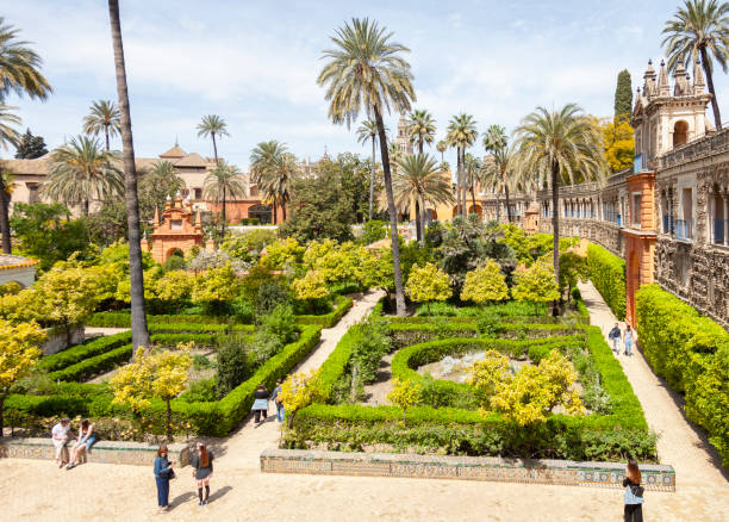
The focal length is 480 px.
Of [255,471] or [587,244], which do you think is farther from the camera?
[587,244]

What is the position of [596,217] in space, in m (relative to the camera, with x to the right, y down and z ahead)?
(22.62, -4.25, 47.12)

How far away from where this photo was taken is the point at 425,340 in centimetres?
2350

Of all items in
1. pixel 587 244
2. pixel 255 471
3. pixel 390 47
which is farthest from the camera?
pixel 587 244

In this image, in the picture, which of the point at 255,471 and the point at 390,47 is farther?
the point at 390,47

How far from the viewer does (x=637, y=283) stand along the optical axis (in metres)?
25.6

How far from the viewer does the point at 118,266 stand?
103ft

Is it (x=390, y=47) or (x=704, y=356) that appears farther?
(x=390, y=47)

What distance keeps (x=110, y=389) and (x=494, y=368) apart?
11.8 m

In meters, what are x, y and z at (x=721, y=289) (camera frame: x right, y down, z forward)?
(11.90, 0.93, 16.09)

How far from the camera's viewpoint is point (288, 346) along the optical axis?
21.3 meters

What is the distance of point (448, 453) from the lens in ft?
41.4

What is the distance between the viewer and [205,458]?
10695mm

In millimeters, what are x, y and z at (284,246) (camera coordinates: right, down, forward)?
(-6872, -1273, 41250)

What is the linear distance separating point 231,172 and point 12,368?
53.6 m

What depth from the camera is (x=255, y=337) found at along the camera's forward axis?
69.1ft

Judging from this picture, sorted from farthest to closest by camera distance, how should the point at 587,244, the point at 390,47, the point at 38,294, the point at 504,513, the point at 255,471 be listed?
1. the point at 587,244
2. the point at 390,47
3. the point at 38,294
4. the point at 255,471
5. the point at 504,513

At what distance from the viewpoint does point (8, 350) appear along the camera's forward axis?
43.0ft

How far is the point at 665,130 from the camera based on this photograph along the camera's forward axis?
23.1 m

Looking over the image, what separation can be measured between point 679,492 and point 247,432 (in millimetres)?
11518

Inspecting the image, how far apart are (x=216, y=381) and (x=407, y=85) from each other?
1893 centimetres

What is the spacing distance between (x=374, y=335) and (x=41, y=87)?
2787cm

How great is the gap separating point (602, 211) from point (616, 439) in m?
37.4
